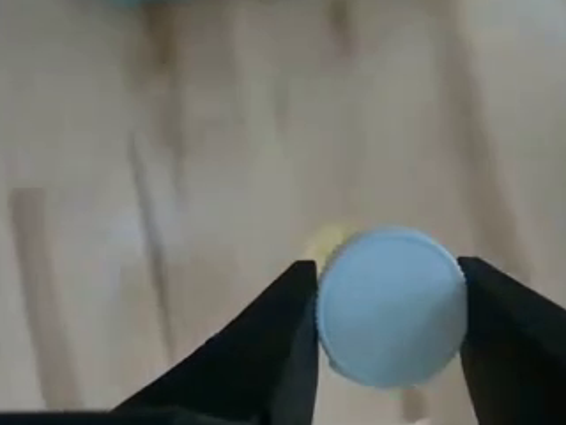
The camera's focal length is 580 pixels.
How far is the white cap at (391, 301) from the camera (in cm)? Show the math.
Real span ≈ 2.6 cm
Opposite edges: (391, 227), (391, 386)
Span in the image = 386 − 227 = 159 px
Distance = focal length × real span ÷ span in the image = 580 × 2.6 ÷ 159 = 9.5 cm
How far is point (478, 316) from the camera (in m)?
0.10
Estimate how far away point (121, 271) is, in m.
0.20
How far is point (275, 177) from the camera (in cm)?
20.7
